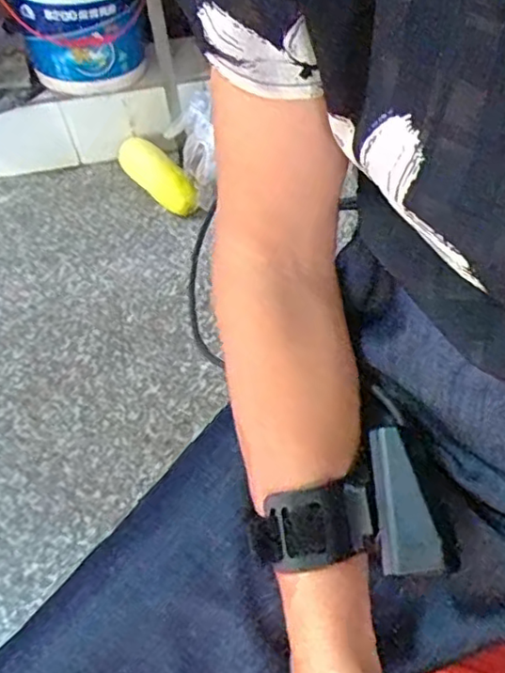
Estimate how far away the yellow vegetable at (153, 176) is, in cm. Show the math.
Opposite edges: (122, 142), (196, 211)
Real span ≈ 19.2 cm
Span in the image = √((196 - 122)² + (211 - 142)²) = 101 px
Focal length ≈ 640 px
Depth = focal length × real span / span in the image = 640 × 19.2 / 101 = 121.7 cm
